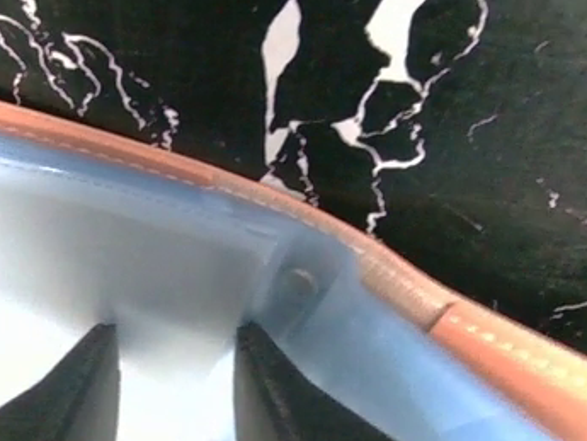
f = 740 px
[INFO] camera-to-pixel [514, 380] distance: 130 mm.
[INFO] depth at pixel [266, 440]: 93 mm.
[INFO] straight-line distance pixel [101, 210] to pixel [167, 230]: 11 mm.
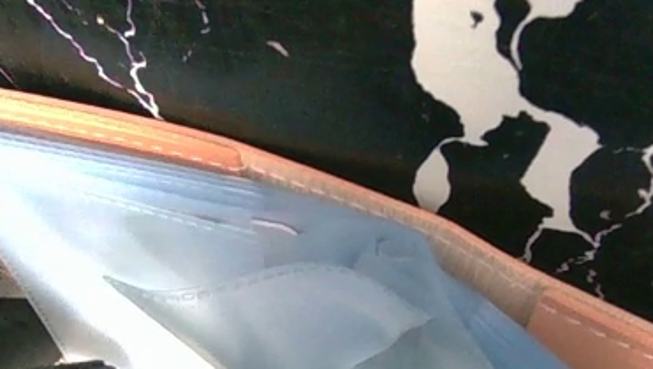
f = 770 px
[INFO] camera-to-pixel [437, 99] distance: 85 mm.
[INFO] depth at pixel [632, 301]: 99 mm.
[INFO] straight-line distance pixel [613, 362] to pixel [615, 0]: 47 mm.
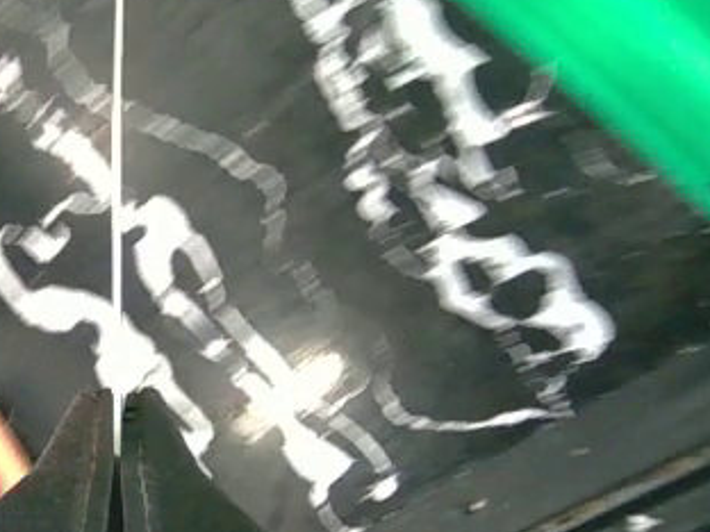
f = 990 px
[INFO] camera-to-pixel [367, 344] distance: 258 mm.
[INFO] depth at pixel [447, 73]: 224 mm.
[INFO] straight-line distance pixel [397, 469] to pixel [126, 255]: 93 mm.
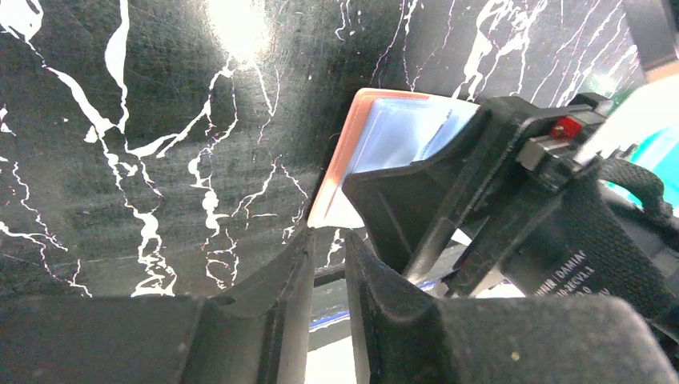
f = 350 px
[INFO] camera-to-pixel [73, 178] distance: 151 mm.
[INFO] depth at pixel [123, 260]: 192 mm.
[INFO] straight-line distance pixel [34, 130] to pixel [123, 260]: 86 mm.
